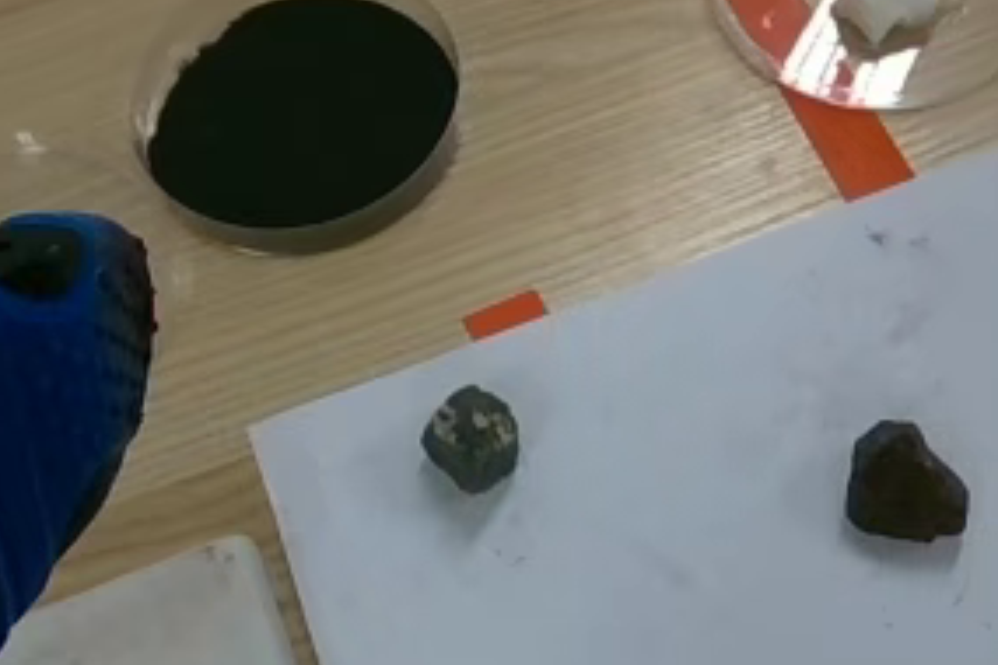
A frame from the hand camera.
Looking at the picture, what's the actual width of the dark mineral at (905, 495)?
The breadth of the dark mineral at (905, 495) is about 24 mm.
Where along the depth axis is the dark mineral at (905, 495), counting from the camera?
Measured from the camera, the dark mineral at (905, 495) is 298 mm away.
